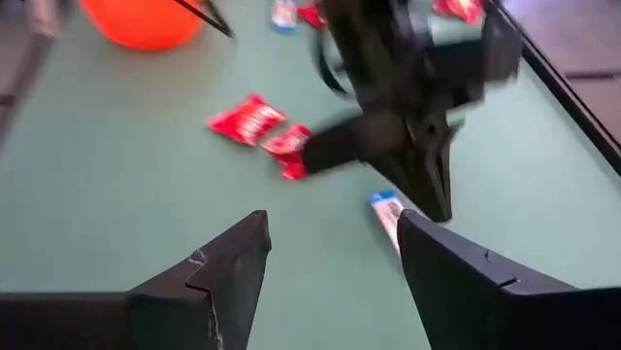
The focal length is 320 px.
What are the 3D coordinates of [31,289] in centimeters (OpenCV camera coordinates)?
(-25.0, 10.2, 28.1)

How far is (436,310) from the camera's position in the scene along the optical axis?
0.082m

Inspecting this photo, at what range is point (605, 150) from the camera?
0.405 meters

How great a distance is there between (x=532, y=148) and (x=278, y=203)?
0.337 metres

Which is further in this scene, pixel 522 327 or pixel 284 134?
pixel 284 134

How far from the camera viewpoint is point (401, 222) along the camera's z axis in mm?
102

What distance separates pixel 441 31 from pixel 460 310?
581mm

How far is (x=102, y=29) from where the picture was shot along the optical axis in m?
0.442

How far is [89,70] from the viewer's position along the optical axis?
44.0 centimetres

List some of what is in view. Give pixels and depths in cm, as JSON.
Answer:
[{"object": "blue-and-white candy", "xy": [389, 214], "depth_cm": 33.6}]

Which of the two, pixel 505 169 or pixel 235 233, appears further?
pixel 505 169

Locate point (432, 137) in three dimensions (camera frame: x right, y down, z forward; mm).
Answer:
(89, -27, 227)

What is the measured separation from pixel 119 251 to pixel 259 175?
0.158m

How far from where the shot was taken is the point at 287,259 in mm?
309

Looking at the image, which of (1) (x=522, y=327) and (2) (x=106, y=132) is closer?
(1) (x=522, y=327)

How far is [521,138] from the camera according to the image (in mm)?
416

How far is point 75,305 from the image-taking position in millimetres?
34

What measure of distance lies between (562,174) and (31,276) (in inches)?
23.09
